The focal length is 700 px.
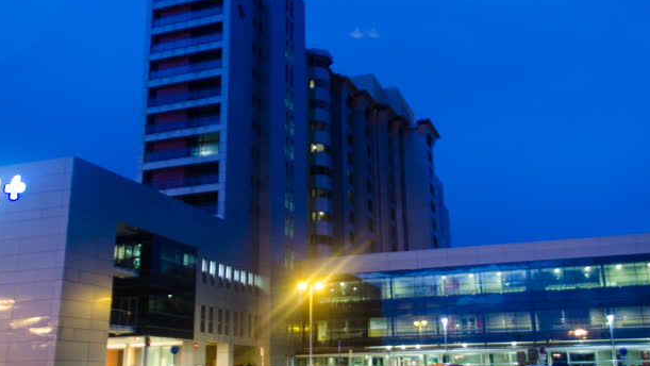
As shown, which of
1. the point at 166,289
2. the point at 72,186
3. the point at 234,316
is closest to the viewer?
the point at 72,186

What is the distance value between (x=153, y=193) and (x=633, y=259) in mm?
48934

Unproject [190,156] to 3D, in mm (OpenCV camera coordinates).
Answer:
(-15214, -2963, 79041)

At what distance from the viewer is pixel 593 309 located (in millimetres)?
72164

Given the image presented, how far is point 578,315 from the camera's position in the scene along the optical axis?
72.4 m

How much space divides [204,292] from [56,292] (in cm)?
2186

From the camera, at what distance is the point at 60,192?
5180 cm

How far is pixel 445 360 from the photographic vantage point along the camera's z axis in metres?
77.9

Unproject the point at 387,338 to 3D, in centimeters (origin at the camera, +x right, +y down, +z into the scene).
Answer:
(721, 1791, 8008)

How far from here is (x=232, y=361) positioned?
245 ft

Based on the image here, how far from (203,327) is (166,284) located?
28.5 ft

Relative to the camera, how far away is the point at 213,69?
79788 millimetres

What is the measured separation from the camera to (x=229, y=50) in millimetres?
79561

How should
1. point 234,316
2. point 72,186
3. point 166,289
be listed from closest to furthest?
1. point 72,186
2. point 166,289
3. point 234,316

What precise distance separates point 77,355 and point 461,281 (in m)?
43.1

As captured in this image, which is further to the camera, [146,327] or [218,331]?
[218,331]

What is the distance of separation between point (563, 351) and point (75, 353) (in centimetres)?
4865

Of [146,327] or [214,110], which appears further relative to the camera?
[214,110]

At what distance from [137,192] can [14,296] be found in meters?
13.4

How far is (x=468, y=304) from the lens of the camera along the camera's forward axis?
77.0m

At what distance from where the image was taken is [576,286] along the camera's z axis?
73.3 metres

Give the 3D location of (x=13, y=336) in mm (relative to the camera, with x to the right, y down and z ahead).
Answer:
(-22184, 10937, 49809)

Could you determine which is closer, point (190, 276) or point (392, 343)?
point (190, 276)
